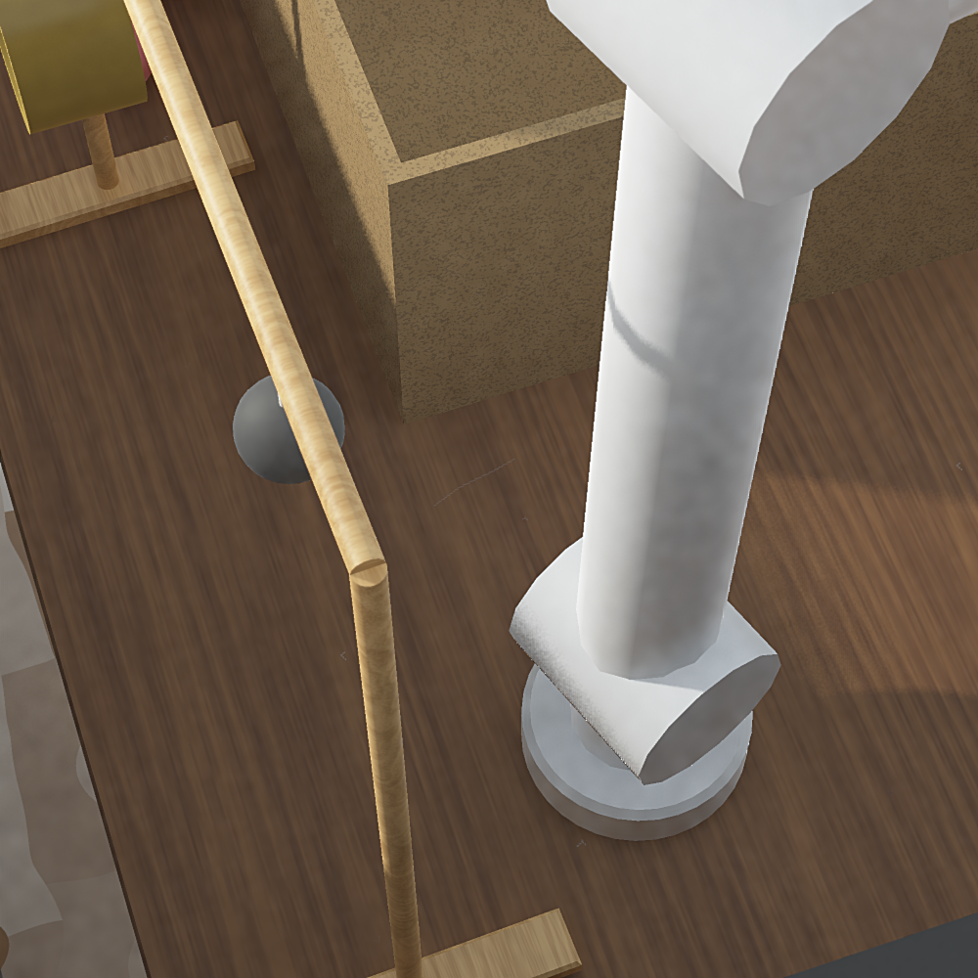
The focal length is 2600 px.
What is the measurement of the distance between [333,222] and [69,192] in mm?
150

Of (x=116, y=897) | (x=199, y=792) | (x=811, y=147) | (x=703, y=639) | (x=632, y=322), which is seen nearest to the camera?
(x=811, y=147)

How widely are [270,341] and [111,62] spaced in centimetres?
19.6

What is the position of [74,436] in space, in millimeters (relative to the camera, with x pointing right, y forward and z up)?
(-219, 1374, 28)

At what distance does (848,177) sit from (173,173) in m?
0.378

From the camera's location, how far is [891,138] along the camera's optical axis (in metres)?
1.298

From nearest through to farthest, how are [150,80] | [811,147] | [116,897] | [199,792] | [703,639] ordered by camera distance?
[811,147] → [703,639] → [199,792] → [150,80] → [116,897]

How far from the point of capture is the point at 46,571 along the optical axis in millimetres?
1336

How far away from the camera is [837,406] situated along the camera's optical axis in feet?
4.529

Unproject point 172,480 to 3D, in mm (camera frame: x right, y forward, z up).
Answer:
(-166, 1361, 4)

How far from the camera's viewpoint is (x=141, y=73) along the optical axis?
100.9 centimetres

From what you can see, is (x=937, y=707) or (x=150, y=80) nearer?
(x=937, y=707)

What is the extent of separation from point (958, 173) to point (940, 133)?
0.047 metres

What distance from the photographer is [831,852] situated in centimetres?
126.2

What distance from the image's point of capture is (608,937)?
4.076 feet

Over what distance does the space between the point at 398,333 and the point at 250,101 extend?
0.812 feet

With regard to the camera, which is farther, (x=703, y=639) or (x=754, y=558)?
(x=754, y=558)

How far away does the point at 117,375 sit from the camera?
139.2cm

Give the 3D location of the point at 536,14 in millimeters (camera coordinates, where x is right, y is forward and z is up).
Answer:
(27, 1502, 274)

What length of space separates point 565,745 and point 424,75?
1.419 feet

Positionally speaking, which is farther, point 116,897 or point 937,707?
point 116,897

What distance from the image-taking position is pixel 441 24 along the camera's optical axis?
4.916 ft

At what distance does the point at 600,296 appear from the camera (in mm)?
1333
